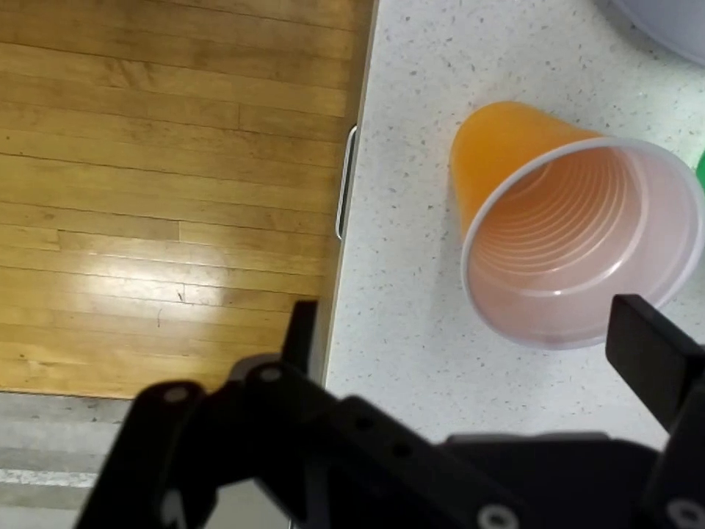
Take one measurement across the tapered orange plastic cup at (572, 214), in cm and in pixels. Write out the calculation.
Physical span ≈ 8.5 cm
Endpoints: (532, 345), (597, 133)
Span in pixels = √((597 − 532)² + (345 − 133)²) = 222 px
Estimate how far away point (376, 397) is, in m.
0.387
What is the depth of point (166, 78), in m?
1.085
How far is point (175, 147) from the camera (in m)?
1.159
